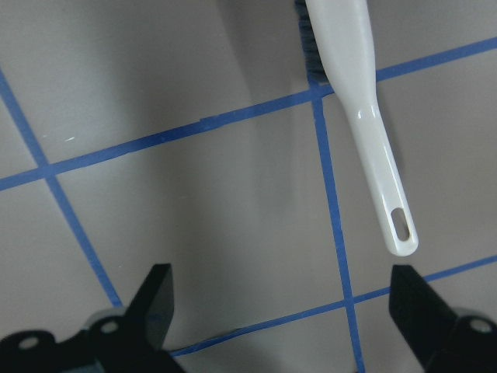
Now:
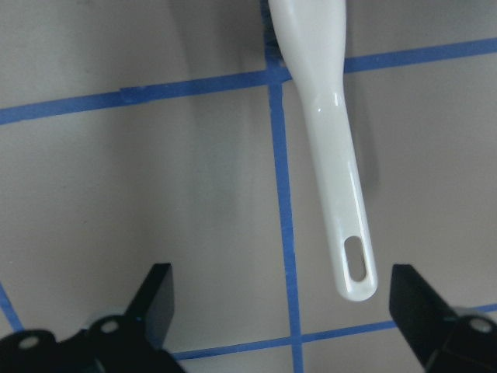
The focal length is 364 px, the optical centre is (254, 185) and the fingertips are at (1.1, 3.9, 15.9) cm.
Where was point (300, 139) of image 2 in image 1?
[339, 138]
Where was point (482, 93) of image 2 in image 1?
[478, 83]
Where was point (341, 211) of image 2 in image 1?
[386, 191]
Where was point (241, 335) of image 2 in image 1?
[303, 303]
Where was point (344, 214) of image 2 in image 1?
[388, 193]
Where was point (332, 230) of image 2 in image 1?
[380, 205]
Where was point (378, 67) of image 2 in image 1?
[394, 75]
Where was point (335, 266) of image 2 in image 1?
[384, 232]
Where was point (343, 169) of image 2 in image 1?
[383, 158]
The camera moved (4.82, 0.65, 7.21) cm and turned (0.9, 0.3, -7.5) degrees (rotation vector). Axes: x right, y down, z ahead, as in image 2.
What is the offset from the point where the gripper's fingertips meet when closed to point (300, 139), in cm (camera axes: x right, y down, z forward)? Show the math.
In image 1: (339, 138)
Lens distortion: small
Without the rotation = (339, 138) rotated by (-0.9, -0.3, 7.5) degrees = (342, 155)
Parallax in x = 342 − 300 = 42 px
Pixels from centre = 342 − 254 = 88 px
Depth = (focal length × move right − pixels from centre × move ahead) / parallax = (364 × 4.82 − 88 × 7.21) / 42 = (1754.48 − 634.48) / 42 = 1120 / 42 = 26.7 cm
Right of the camera = (x − centre x) × depth / focal length = (300 − 254) × 26.7 / 364 = 3.4 cm
Down from the camera = (y − centre y) × depth / focal length = (139 − 185) × 26.7 / 364 = -3.4 cm
Offset = (right, down, depth) − fingertips = (3.4, -3.4, 26.7) − (1.1, 3.9, 15.9) = (2.3, -7.3, 10.8) cm
Between the fingers? no
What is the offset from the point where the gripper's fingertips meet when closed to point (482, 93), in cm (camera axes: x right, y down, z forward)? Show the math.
In image 1: (478, 83)
Lens distortion: small
Without the rotation = (478, 83) rotated by (-0.9, -0.3, 7.5) degrees = (486, 119)
Parallax in y = 119 − 93 = 26 px
Pixels from centre = 119 − 185 = -66 px
Depth = (focal length × move down − pixels from centre × move ahead) / parallax = (364 × 0.65 − (-66) × 7.21) / 26 = (236.6 − (-475.86)) / 26 = 712.46 / 26 = 27.4 cm
Right of the camera = (x − centre x) × depth / focal length = (482 − 254) × 27.4 / 364 = 17.2 cm
Down from the camera = (y − centre y) × depth / focal length = (93 − 185) × 27.4 / 364 = -6.9 cm
Offset = (right, down, depth) − fingertips = (17.2, -6.9, 27.4) − (1.1, 3.9, 15.9) = (16.1, -10.8, 11.5) cm
Between the fingers? no
